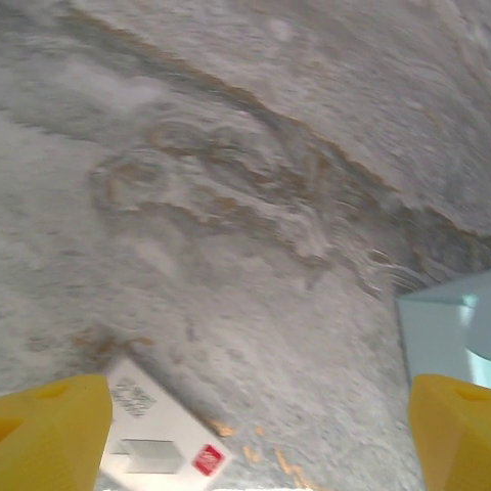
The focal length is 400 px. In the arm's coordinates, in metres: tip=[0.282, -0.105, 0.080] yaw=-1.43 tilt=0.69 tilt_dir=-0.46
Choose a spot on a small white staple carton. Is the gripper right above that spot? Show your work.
Small white staple carton: pixel (159, 447)
Where the gripper would land: (185, 355)
Offset right in the picture ≈ -0.013 m
Offset up in the picture ≈ -0.027 m
Picture right, in the arm's axes = (cos(yaw), sin(yaw)) = (cos(-1.43), sin(-1.43)) = (0.140, -0.990)
Picture up, in the arm's axes = (-sin(yaw), cos(yaw)) = (0.990, 0.140)
Move = offset right × picture right + offset up × picture up = -0.013 × (0.140, -0.990) + (-0.027) × (0.990, 0.140) = (-0.029, 0.009) m
New position = tip + move = (0.282, -0.105) + (-0.029, 0.009) = (0.253, -0.096) m
Length of the move = √((-0.029)² + 0.009²) = 0.030 m
Lined up (within 0.02 m)? 0.030 ≥ 0.02, so no
